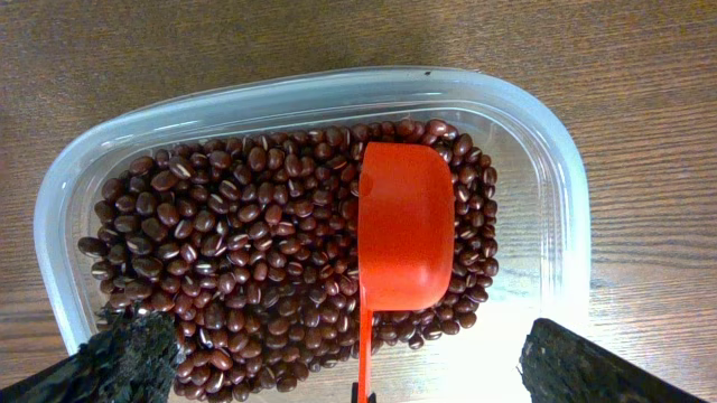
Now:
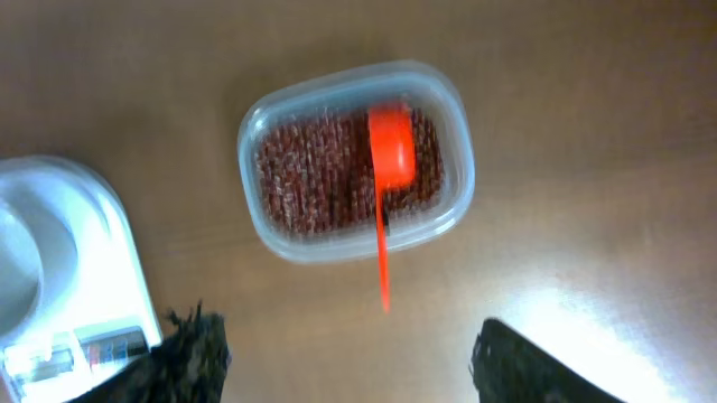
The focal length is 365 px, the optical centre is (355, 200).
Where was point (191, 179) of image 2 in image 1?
[17, 196]
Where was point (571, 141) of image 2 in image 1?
[710, 210]
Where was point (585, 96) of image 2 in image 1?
out of view
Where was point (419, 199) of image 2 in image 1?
[438, 315]
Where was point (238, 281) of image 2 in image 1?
hidden
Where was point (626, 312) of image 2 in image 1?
out of view
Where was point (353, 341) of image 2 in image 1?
out of view
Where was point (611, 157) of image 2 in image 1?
out of view
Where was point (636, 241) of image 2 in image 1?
out of view
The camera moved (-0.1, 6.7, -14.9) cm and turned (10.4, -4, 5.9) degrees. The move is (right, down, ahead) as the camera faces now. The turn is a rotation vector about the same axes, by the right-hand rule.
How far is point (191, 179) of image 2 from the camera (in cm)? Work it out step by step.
In image 1: (17, 196)
Lens distortion: small
Without the rotation = (17, 196) rotated by (-10.4, 4, -5.9) degrees = (59, 294)
Shift in x = 59 - 191 = -132 px
Pixels from centre = 59 - 355 = -296 px
Depth = (focal length * move right - pixels from centre * move ahead) / shift = (365 * (-0.1) - (-296) * (-14.9)) / (-132) = (-36.5 - 4410.4) / (-132) = -4446.9 / (-132) = 33.7 cm
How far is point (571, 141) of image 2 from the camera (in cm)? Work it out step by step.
In image 1: (710, 210)
Lens distortion: small
Without the rotation = (710, 210) rotated by (-10.4, 4, -5.9) degrees = (771, 239)
Shift in x = 771 - 571 = 200 px
Pixels from centre = 771 - 355 = 416 px
Depth = (focal length * move right - pixels from centre * move ahead) / shift = (365 * (-0.1) - 416 * (-14.9)) / 200 = (-36.5 - (-6198.4)) / 200 = 6161.9 / 200 = 30.8 cm
